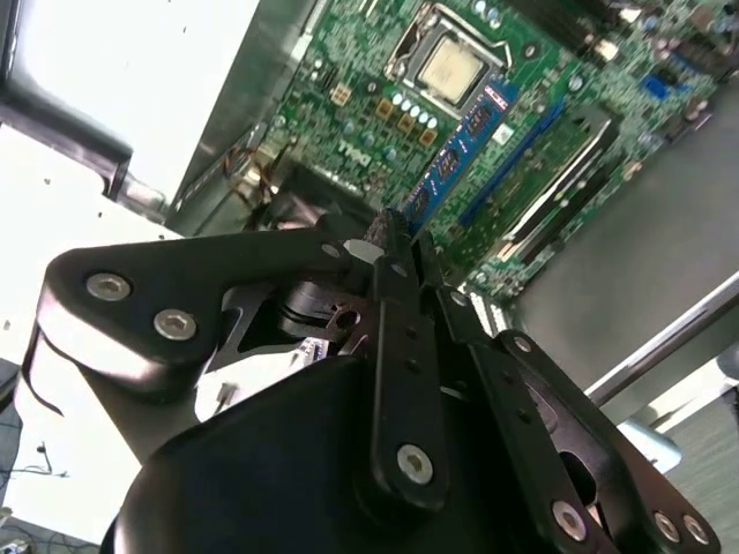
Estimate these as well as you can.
The picture puts the green board seen at (359,69) at a depth of 30.8 cm.
The picture puts the spot at pixel (318,149) at a depth of 33.9 cm.
The picture puts the ram seen at (462,144) at a depth of 15.0 cm.
The picture puts the spot at pixel (672,275) at a depth of 26.8 cm.
The picture puts the spot at pixel (380,381) at a depth of 7.9 cm.
The picture puts the spot at pixel (158,356) at a depth of 6.8 cm.
